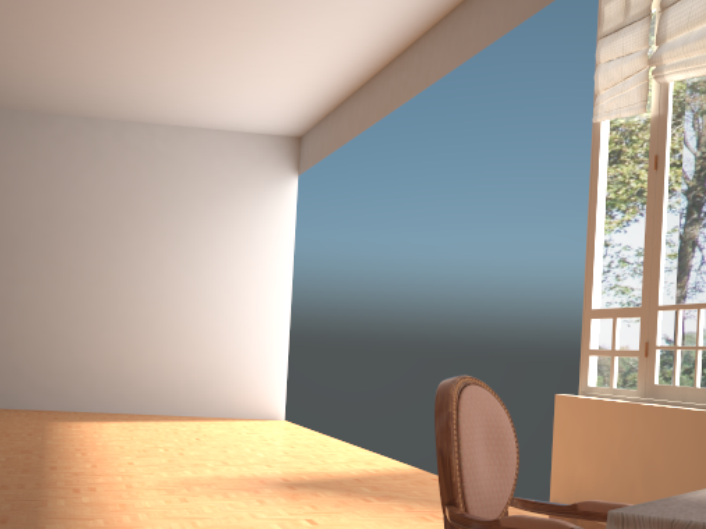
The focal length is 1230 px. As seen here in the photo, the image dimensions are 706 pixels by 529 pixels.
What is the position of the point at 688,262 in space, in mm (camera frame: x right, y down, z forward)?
(1686, -9, 6213)

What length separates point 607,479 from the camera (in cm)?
654

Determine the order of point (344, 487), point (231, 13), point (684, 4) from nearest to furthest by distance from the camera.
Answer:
point (684, 4) < point (344, 487) < point (231, 13)

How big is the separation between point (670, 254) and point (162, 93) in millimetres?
9745

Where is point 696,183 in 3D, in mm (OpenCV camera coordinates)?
(1718, -405, 6199)

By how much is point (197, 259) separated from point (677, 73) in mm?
11493

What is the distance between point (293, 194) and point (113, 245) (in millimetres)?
2605

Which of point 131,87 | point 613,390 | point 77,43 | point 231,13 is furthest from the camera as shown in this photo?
point 131,87

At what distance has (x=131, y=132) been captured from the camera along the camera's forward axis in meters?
17.0

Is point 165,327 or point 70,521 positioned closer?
point 70,521

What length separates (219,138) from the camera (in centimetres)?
1730

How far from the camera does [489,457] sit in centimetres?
310

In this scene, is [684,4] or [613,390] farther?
[613,390]

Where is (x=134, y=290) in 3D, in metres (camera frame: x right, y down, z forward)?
(-2.99, 0.36, 16.91)

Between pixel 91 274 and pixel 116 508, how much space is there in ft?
32.8

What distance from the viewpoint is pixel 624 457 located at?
6.37 meters

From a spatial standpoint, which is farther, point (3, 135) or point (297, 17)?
point (3, 135)

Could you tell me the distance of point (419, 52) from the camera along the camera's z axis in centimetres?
1175

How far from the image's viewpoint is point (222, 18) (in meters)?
11.5

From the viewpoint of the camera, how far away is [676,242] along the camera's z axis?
6.36 meters

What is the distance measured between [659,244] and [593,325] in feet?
2.93

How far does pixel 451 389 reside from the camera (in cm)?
304

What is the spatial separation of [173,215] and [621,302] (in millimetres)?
10961
